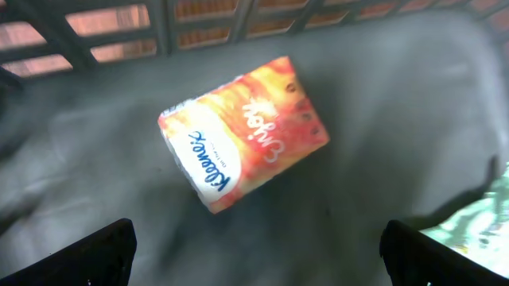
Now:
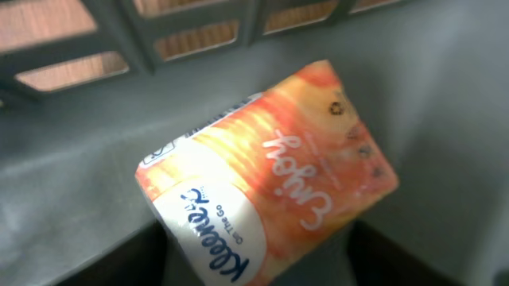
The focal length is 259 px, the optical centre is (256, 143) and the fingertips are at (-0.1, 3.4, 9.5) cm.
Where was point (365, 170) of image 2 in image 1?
[307, 128]
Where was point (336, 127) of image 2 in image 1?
[289, 99]
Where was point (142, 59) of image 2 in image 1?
[166, 46]
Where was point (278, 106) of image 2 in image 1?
[253, 84]
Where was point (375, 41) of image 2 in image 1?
[324, 48]
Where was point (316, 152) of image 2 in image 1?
[275, 115]
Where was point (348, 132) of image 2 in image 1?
[297, 103]
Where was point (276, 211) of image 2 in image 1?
[248, 149]
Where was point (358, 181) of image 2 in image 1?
[302, 135]
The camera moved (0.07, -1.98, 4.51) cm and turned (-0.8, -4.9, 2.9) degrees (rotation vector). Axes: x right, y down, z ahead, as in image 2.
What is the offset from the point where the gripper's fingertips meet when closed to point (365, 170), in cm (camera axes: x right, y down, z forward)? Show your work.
In image 1: (307, 128)
Lens distortion: small
With the camera's turn undone = (307, 128) rotated by (0.8, 4.9, -2.9) degrees = (330, 121)
Shift in y = 121 - 170 = -49 px
Pixels from centre = 121 - 143 = -22 px
Depth = (focal length * move down - pixels from centre * move ahead) / shift = (259 * (-1.98) - (-22) * 4.51) / (-49) = (-512.82 - (-99.22)) / (-49) = -413.6 / (-49) = 8.4 cm
Right of the camera = (x - centre x) * depth / focal length = (365 - 256) * 8.4 / 259 = 3.5 cm
Down from the camera = (y - centre y) * depth / focal length = (170 - 143) * 8.4 / 259 = 0.9 cm
From the fingertips = (right, down, depth) - fingertips = (3.5, 0.9, 8.4) - (-0.1, 3.4, 9.5) = (3.6, -2.5, -1.1) cm
If I closed now, would that point be between the fingertips? no
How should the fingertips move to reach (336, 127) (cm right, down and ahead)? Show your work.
In image 1: (289, 99)
Lens distortion: small
With the camera's turn undone = (289, 99) rotated by (0.8, 4.9, -2.9) degrees = (310, 92)
Shift in y = 92 - 127 = -35 px
Pixels from centre = 92 - 143 = -51 px
Depth = (focal length * move down - pixels from centre * move ahead) / shift = (259 * (-1.98) - (-51) * 4.51) / (-35) = (-512.82 - (-230.01)) / (-35) = -282.81 / (-35) = 8.1 cm
Right of the camera = (x - centre x) * depth / focal length = (336 - 256) * 8.1 / 259 = 2.5 cm
Down from the camera = (y - centre y) * depth / focal length = (127 - 143) * 8.1 / 259 = -0.5 cm
From the fingertips = (right, down, depth) - fingertips = (2.5, -0.5, 8.1) - (-0.1, 3.4, 9.5) = (2.6, -3.9, -1.4) cm
If I closed now, would that point be between the fingertips? no
